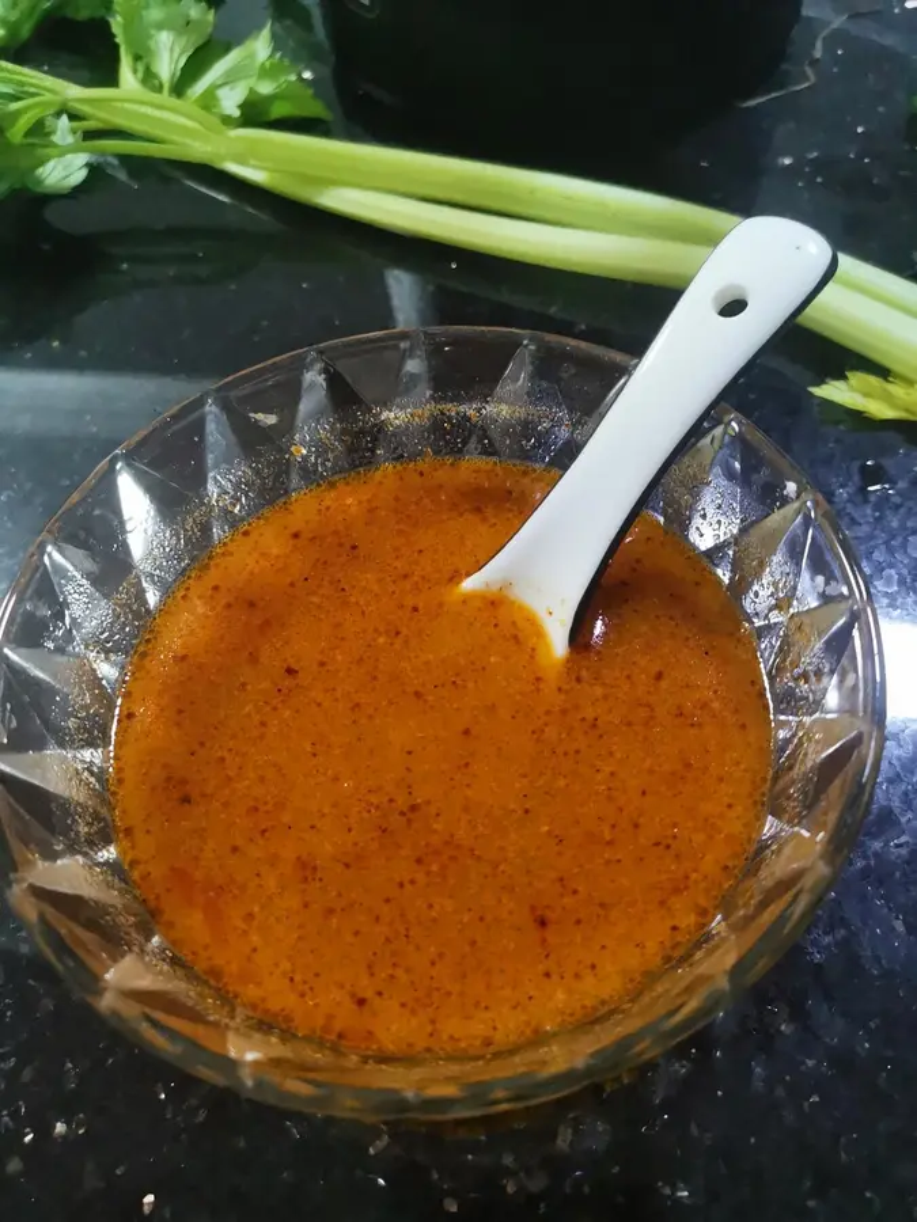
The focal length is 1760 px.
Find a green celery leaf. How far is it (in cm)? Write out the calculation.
Location: (247, 82)
Edge pixels: (185, 68), (326, 110)
Span in pixels = sqrt((326 - 185)^2 + (110 - 68)^2) = 147 px
True span ≈ 3.6 cm
Depth = focal length * true span / span in pixels = 1760 * 3.6 / 147 = 43.1 cm
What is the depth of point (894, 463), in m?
0.385
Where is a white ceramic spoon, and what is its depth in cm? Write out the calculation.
Location: (656, 416)
Edge pixels: (522, 599), (799, 224)
Span in pixels = sqrt((799 - 522)^2 + (599 - 224)^2) = 466 px
True span ≈ 8.9 cm
Depth = focal length * true span / span in pixels = 1760 * 8.9 / 466 = 33.6 cm
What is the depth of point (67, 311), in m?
0.426
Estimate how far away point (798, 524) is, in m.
0.342
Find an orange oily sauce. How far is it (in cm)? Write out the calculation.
Location: (434, 769)
Edge pixels: (113, 763), (765, 769)
Span in pixels = sqrt((765 - 113)^2 + (769 - 763)^2) = 652 px
True span ≈ 12.3 cm
Depth = focal length * true span / span in pixels = 1760 * 12.3 / 652 = 33.2 cm
